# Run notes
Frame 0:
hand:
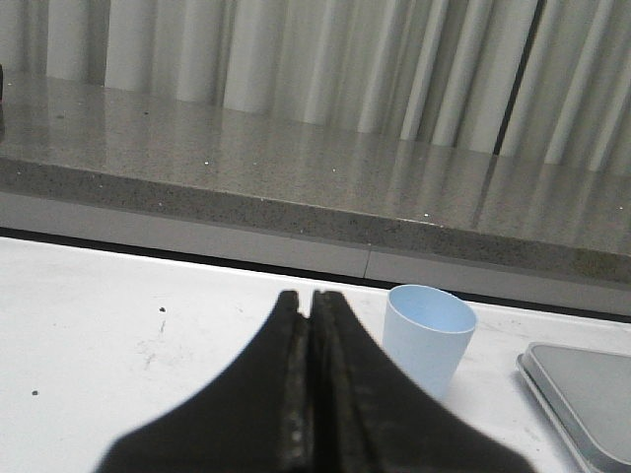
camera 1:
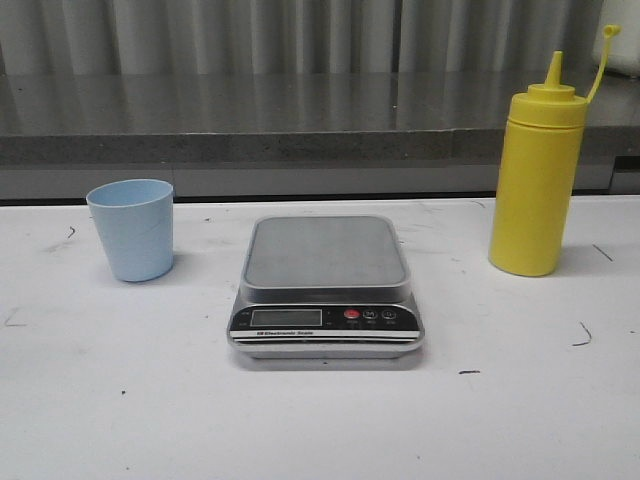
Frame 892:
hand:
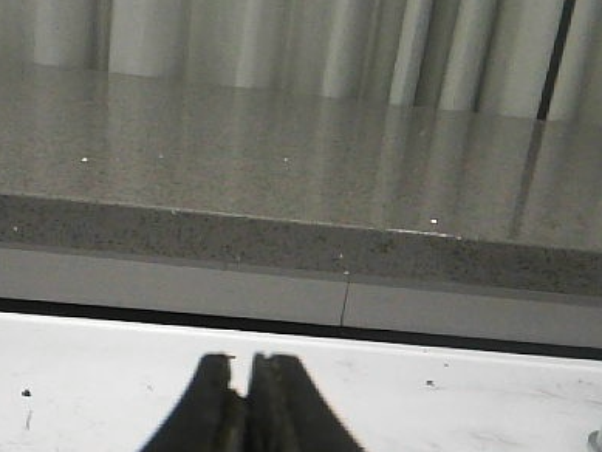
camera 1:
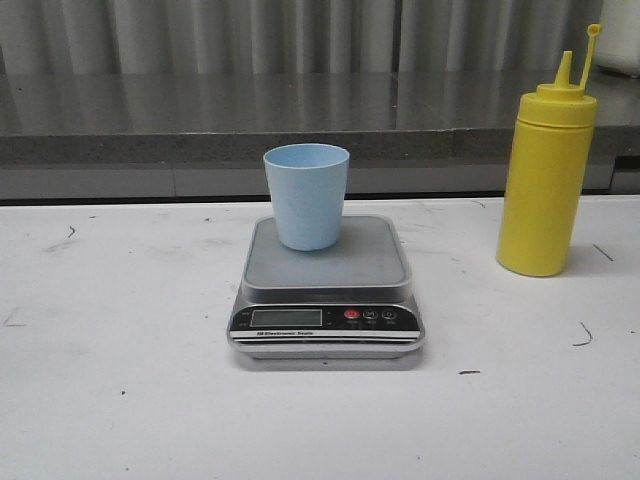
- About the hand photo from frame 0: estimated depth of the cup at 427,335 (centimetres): 38
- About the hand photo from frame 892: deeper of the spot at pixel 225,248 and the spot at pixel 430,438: spot at pixel 225,248
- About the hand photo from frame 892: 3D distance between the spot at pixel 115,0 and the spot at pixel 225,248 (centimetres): 70
